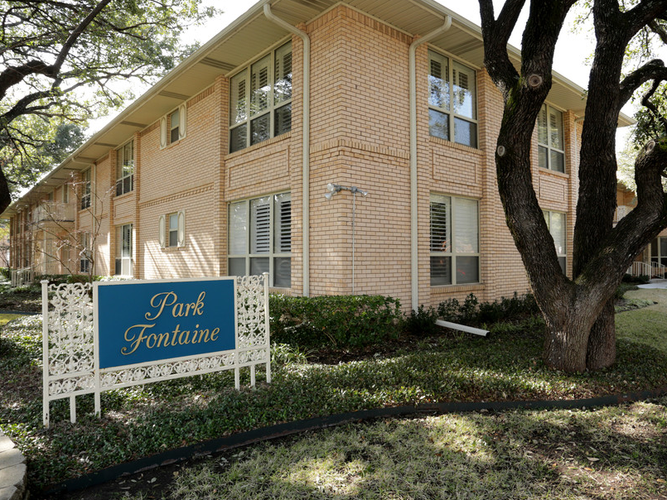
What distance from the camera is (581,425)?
4.05m

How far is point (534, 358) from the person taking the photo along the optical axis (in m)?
5.86

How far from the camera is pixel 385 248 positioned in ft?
26.3

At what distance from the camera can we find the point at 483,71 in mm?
9913

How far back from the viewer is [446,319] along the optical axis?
8.61 m

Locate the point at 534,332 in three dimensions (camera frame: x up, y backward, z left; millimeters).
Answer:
(-1612, -7981, -3951)

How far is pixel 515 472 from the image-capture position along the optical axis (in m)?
3.23

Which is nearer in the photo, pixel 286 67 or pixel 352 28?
pixel 352 28

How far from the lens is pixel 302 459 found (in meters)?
3.60

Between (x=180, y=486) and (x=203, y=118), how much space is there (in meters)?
10.3

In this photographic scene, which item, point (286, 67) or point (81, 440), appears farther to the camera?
point (286, 67)

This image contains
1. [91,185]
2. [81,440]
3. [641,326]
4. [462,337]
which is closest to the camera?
[81,440]

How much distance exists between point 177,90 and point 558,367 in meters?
11.3

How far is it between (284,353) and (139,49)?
9.49 metres

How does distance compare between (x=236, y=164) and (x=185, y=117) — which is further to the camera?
(x=185, y=117)

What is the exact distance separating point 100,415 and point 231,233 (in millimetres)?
6580

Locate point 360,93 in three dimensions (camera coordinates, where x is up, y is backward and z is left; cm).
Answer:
(286, -778, -51)

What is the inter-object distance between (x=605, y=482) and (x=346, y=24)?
7.56m

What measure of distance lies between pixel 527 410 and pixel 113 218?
659 inches

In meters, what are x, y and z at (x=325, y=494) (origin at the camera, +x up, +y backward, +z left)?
(-1.75, -3.05, 0.05)

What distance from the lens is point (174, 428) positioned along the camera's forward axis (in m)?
3.99

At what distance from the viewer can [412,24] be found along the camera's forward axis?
8.14 metres

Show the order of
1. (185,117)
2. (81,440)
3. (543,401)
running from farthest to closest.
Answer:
1. (185,117)
2. (543,401)
3. (81,440)
